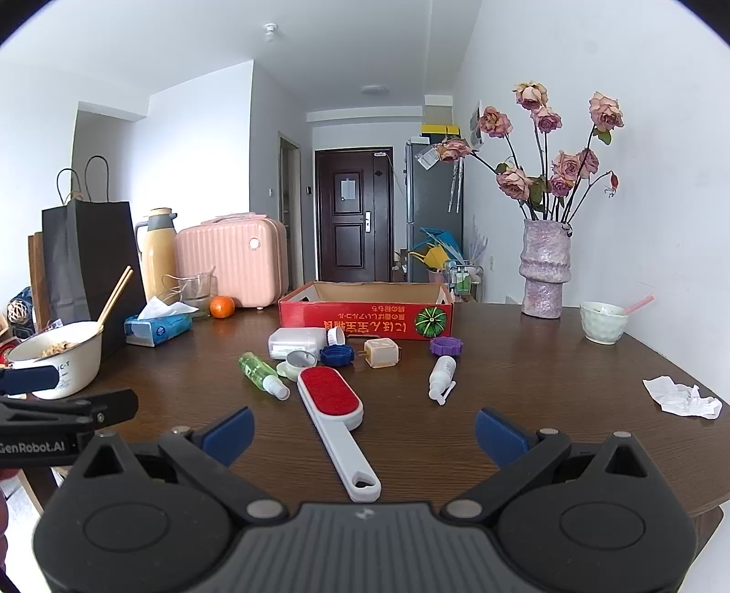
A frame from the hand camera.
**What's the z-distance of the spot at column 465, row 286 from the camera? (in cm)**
approx. 221 cm

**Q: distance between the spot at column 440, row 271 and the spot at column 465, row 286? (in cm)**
approx. 60 cm

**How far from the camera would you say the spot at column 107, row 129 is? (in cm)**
approx. 267 cm

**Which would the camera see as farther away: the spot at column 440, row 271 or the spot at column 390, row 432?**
the spot at column 440, row 271

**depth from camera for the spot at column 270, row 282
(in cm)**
approx. 84 cm

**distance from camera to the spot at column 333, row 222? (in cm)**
approx. 495 cm

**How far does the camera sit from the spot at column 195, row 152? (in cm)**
approx. 271 cm

